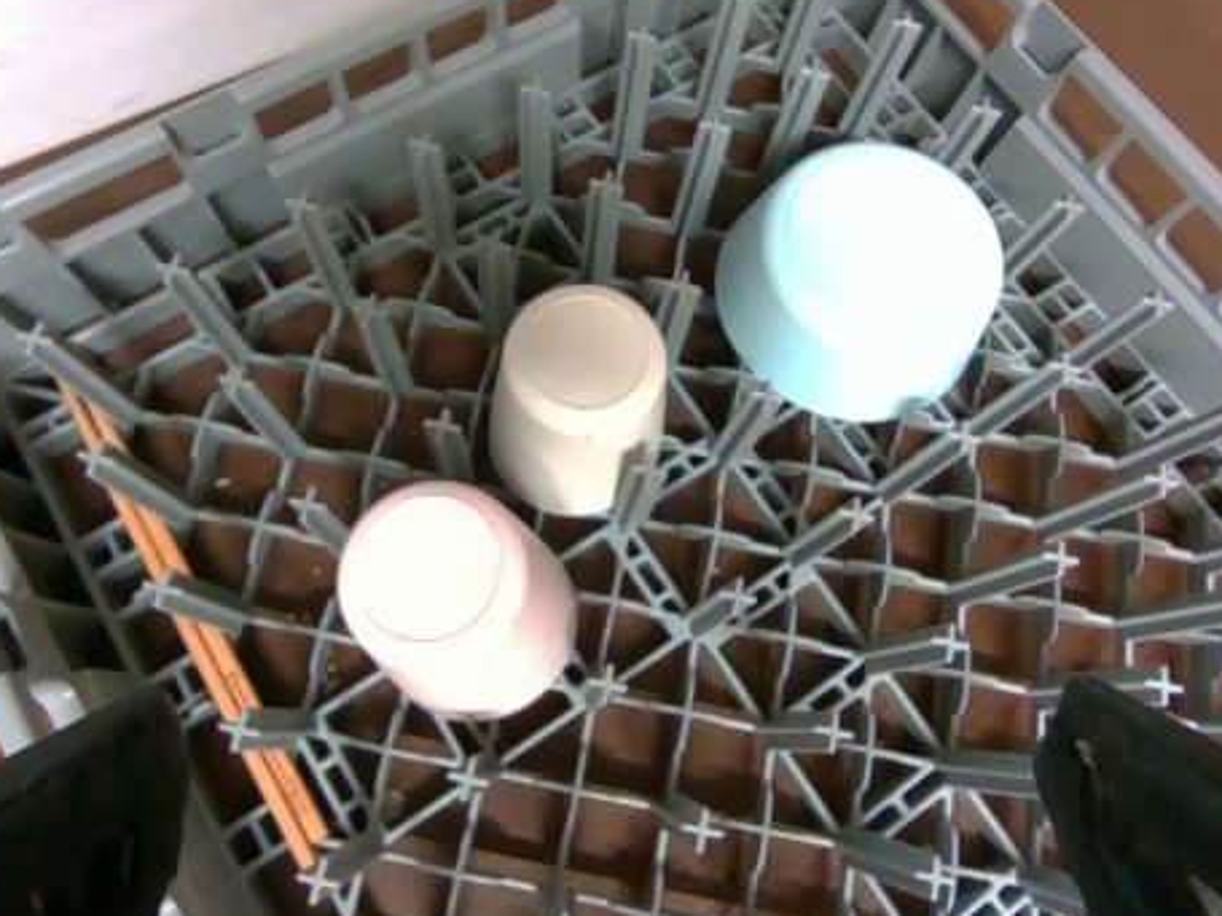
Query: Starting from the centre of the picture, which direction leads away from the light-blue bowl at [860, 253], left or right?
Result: Left
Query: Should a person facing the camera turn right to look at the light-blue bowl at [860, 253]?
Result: No
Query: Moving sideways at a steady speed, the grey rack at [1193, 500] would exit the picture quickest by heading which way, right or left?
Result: Right
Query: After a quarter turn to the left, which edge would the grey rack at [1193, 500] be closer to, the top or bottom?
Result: Top
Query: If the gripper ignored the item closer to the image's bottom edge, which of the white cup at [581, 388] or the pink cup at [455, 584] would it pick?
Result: The white cup
